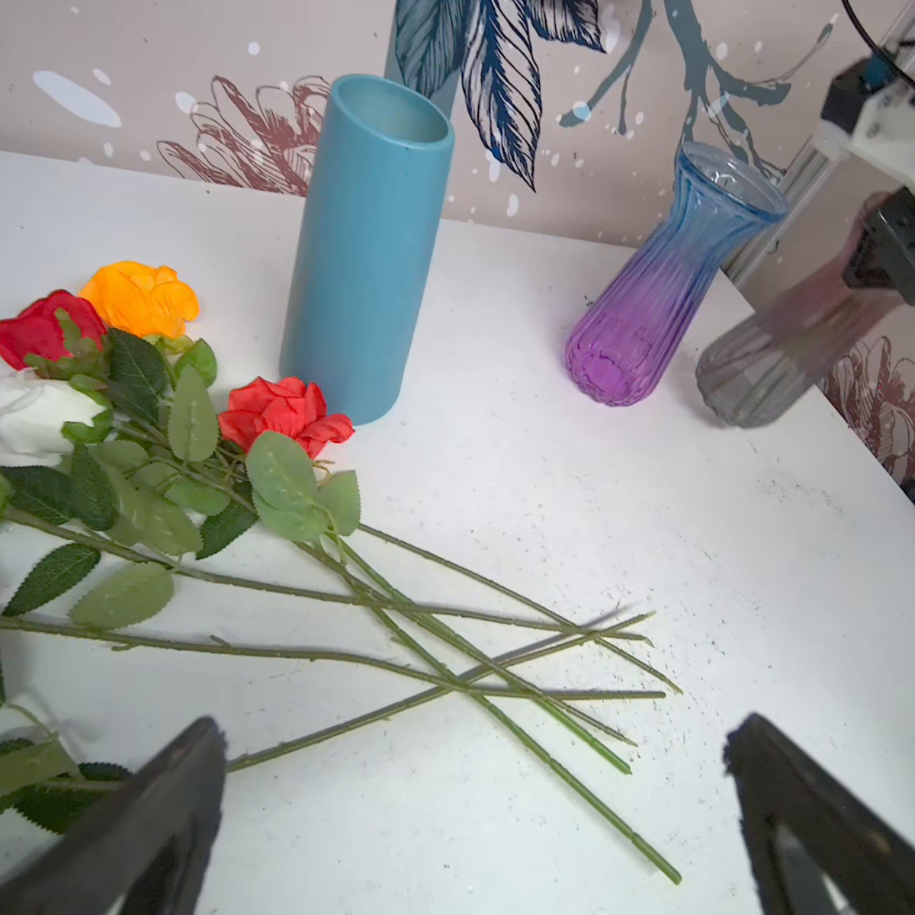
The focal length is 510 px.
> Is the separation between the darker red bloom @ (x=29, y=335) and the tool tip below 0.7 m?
yes
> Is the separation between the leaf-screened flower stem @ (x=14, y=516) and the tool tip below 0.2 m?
no
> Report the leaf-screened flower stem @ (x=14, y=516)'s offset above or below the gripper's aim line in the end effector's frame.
down: 0.072 m
